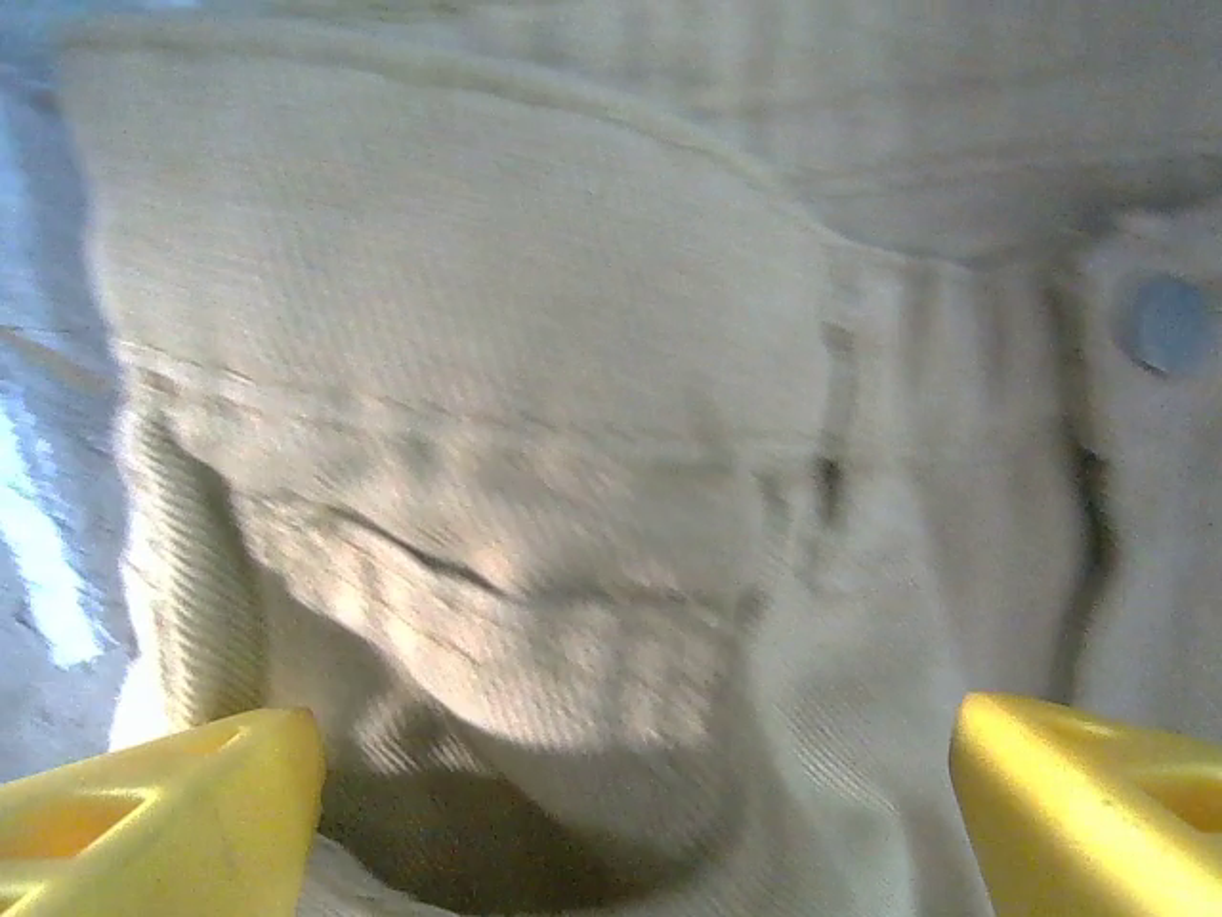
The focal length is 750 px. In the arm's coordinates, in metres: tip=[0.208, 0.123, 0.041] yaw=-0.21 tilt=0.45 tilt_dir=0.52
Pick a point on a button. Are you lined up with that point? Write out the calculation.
Button: at (1169, 329)
Going straight down, the gripper lands at: (571, 654)
Gap right in the image ≈ 0.122 m
Gap up in the image ≈ 0.051 m
Image right, in the arm's axes = (cos(yaw), sin(yaw)) = (cos(-0.21), sin(-0.21)) = (0.978, -0.208)
Image up, in the arm's axes = (-sin(yaw), cos(yaw)) = (0.208, 0.978)
Move = gap right × image right + gap up × image up = 0.122 × (0.978, -0.208) + 0.051 × (0.208, 0.978) = (0.130, 0.025) m
Target = tip + move = (0.208, 0.123) + (0.130, 0.025) = (0.338, 0.148) m
Length of the move = √(0.130² + 0.025²) = 0.132 m
Lined up (within 0.02 m)? 0.132 ≥ 0.02, so no
